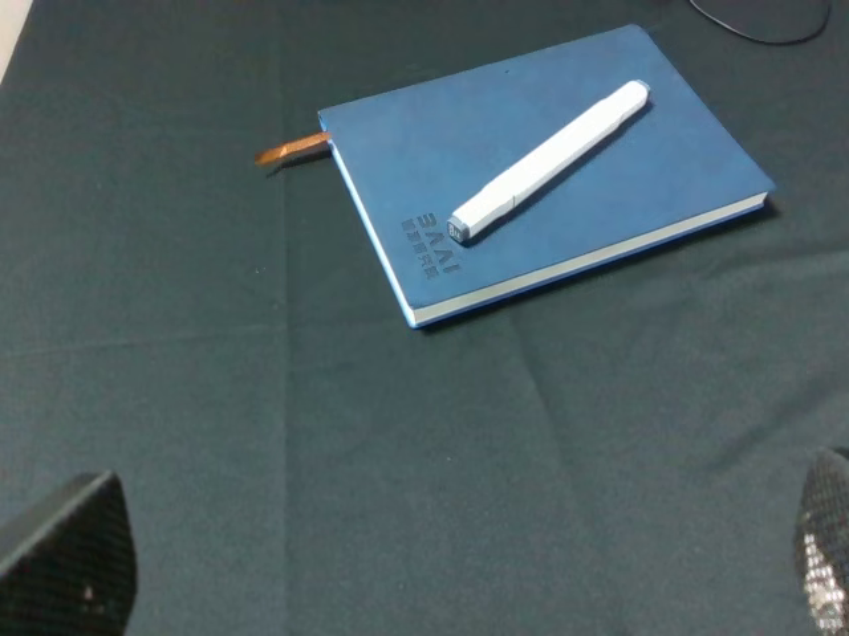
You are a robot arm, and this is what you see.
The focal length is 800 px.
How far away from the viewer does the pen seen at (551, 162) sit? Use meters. 0.423 m
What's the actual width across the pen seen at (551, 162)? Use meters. 0.018 m
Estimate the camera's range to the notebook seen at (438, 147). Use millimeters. 445 mm
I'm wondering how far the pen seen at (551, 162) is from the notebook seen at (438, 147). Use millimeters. 64 mm
